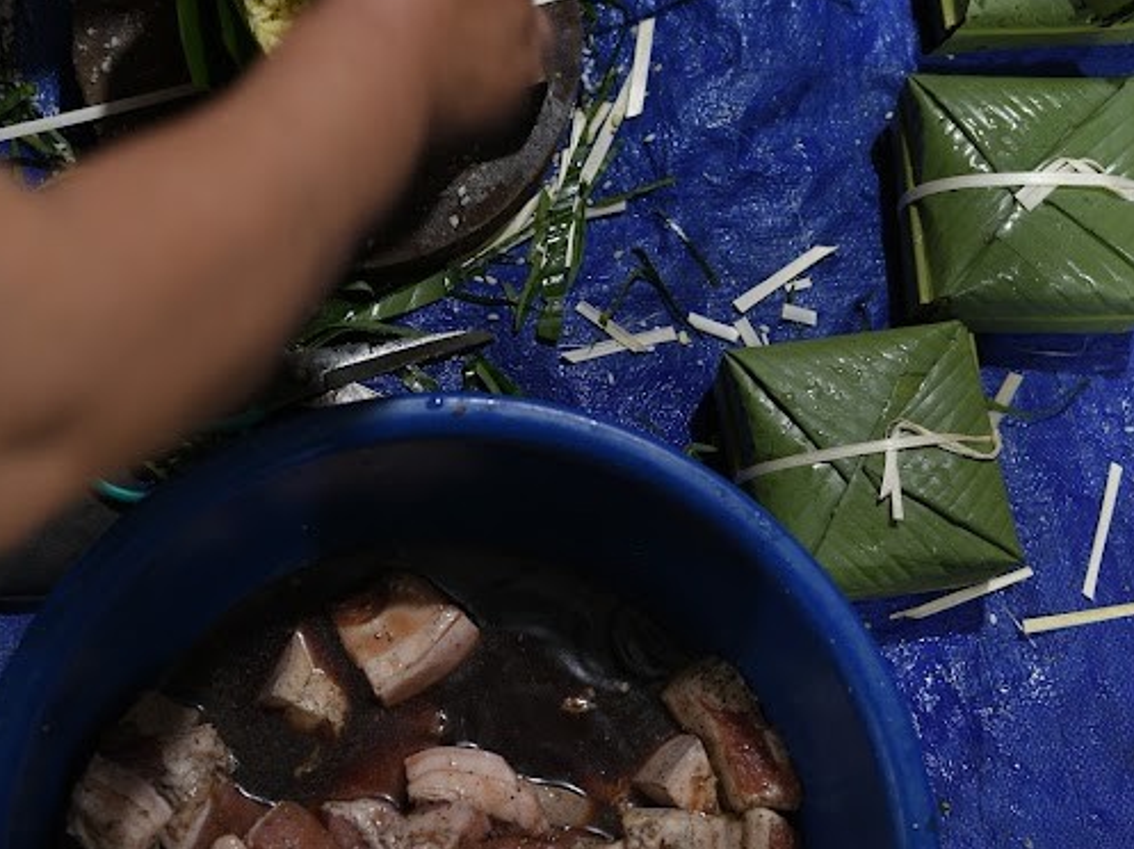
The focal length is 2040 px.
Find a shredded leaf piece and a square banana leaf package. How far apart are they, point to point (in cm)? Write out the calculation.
Shredded leaf piece: at (959, 596), depth ≈ 128.9 cm
Square banana leaf package: at (865, 459), depth ≈ 121.9 cm
Gap in the image plane ≈ 11.5 cm
Depth gap = 128.9 - 121.9 = 7.0 cm
Straight-line distance = √(gap in the image plane² + depth gap²) = √(11.5² + 7.0²) = 13.5 cm
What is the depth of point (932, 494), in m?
1.221
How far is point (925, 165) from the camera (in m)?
1.290
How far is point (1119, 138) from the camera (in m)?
1.270
